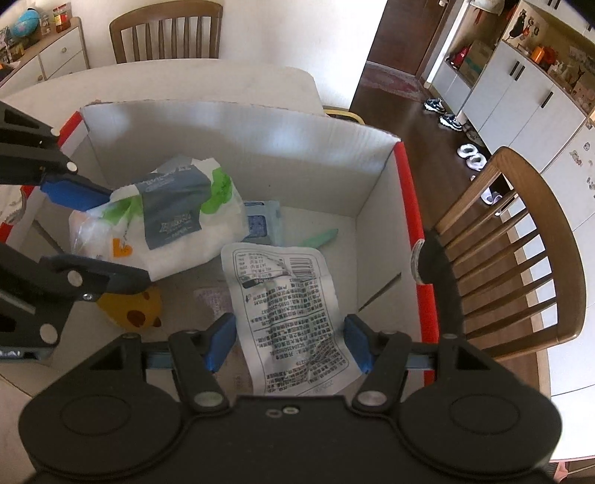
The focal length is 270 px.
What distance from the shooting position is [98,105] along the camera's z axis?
154mm

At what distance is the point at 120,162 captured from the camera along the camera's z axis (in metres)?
0.20

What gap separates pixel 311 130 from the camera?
0.18 meters

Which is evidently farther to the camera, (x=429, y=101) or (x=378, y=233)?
(x=429, y=101)

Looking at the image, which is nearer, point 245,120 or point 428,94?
point 245,120

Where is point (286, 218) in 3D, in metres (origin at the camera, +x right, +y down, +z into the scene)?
(-0.004, -0.035, 0.253)

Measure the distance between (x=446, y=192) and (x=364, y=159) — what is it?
150.1cm

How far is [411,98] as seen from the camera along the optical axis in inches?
73.90

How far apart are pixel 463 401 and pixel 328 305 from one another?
0.324 ft

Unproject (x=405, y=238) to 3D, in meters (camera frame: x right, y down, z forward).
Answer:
(0.067, -0.011, 0.155)

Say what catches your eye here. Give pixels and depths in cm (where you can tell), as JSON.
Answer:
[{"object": "wooden chair", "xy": [571, 260]}, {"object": "green stick", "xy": [319, 238], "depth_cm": 24.6}, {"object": "blue wipes packet", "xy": [260, 223], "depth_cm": 23.3}, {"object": "white printed sachet", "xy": [293, 319], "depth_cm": 13.5}, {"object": "yellow spotted toy", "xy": [134, 309], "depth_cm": 15.7}]

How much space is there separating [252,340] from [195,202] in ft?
0.26

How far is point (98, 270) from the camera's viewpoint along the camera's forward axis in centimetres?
9.2

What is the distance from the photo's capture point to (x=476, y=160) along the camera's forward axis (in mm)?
1521

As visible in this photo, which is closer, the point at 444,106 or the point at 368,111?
the point at 368,111

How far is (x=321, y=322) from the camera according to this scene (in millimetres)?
139

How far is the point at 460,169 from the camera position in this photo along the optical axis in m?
1.55

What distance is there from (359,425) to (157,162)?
237 millimetres
